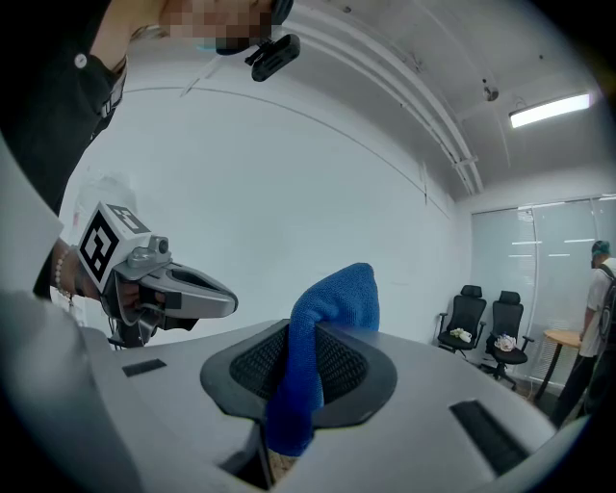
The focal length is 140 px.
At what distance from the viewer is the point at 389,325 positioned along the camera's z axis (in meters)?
1.038

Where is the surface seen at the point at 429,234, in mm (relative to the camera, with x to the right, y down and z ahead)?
(1313, -119, 1288)

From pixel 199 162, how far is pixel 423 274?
1.972 m

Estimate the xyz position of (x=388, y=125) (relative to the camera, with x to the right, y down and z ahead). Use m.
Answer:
(0.849, -1.257, 1.149)

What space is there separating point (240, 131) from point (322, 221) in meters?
0.723

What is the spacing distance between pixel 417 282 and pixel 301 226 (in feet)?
4.066

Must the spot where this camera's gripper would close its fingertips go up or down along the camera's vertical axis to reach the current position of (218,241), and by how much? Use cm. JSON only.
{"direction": "up", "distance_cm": 7.4}

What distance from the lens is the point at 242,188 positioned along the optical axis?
0.680m

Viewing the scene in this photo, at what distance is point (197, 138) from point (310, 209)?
0.769m

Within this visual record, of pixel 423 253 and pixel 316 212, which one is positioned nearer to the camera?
pixel 316 212

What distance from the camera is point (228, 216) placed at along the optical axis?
0.658 meters

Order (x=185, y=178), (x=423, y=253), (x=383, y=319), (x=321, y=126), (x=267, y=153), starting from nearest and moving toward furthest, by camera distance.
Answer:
(x=185, y=178), (x=267, y=153), (x=321, y=126), (x=383, y=319), (x=423, y=253)

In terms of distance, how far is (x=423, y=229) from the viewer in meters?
1.237

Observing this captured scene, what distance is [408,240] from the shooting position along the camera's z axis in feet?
3.733

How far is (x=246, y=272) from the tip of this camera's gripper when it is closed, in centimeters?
65.6

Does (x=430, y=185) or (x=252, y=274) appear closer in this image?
(x=252, y=274)

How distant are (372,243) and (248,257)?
0.811m

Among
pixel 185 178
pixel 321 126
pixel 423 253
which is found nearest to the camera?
pixel 185 178

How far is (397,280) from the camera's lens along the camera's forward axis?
3.522 feet

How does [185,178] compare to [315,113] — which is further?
[315,113]

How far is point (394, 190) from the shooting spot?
1094 mm

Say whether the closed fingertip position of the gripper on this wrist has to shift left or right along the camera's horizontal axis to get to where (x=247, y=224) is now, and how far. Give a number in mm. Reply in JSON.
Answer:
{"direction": "left", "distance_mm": 289}

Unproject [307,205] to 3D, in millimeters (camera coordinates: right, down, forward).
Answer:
(2, -227, 806)

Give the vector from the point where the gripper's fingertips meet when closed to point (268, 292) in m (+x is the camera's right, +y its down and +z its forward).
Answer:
(-0.196, 0.189, 0.615)

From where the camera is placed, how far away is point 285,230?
0.760m

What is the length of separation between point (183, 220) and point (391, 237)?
1.350m

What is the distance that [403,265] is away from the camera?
1.104m
